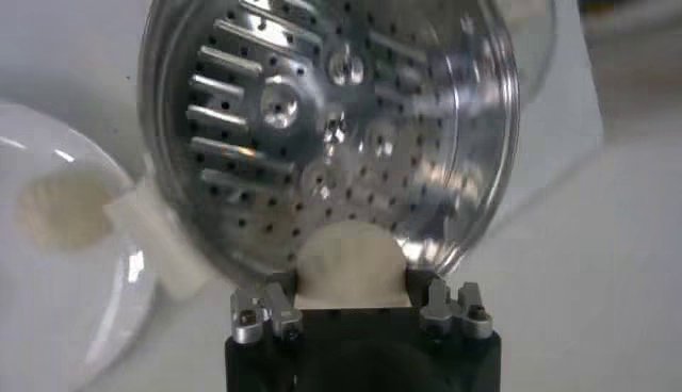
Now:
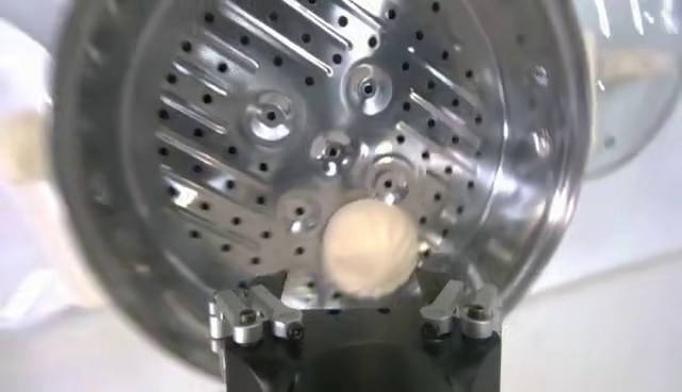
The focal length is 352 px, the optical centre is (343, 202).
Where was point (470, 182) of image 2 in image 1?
[438, 120]
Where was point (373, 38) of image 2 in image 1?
[338, 29]
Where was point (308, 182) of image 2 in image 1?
[320, 154]
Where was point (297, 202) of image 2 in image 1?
[316, 173]
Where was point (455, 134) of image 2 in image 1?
[417, 86]
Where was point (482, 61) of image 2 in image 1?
[419, 24]
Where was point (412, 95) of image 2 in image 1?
[378, 64]
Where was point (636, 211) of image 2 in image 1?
[560, 125]
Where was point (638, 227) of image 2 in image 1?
[566, 137]
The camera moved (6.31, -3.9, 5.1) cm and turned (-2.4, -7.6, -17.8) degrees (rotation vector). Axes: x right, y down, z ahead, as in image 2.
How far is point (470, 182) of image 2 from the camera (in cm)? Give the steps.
In image 1: (438, 120)
Lens distortion: small
Corrected for the turn = (438, 120) rotated by (2.4, 7.6, 17.8) degrees = (515, 143)
Disparity in x = 515 - 470 = 45 px
Pixels from centre = 515 - 343 = 172 px
Depth = (focal length · move right - pixels from centre · move ahead) / disparity = (352 · 6.31 - 172 · 5.1) / 45 = (2221.12 - 877.2) / 45 = 1343.92 / 45 = 29.9 cm
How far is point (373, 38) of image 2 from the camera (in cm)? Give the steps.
In image 1: (338, 29)
Lens distortion: small
Corrected for the turn = (338, 29) rotated by (2.4, 7.6, 17.8) degrees = (442, 22)
Disparity in x = 442 - 373 = 69 px
Pixels from centre = 442 - 343 = 99 px
Depth = (focal length · move right - pixels from centre · move ahead) / disparity = (352 · 6.31 - 99 · 5.1) / 69 = (2221.12 - 504.9) / 69 = 1716.22 / 69 = 24.9 cm
